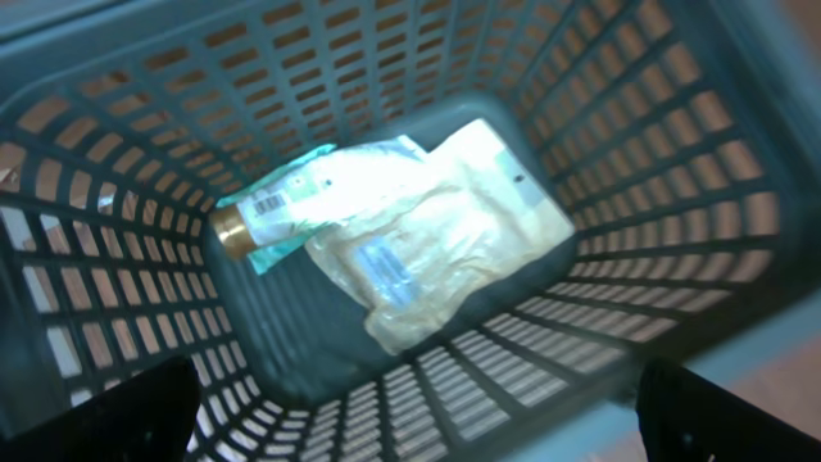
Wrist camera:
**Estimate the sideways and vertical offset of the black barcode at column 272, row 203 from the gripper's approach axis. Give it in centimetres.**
Left: 12.8 centimeters, then down: 7.1 centimeters

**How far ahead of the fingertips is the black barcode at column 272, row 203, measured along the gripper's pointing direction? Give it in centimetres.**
28.2 centimeters

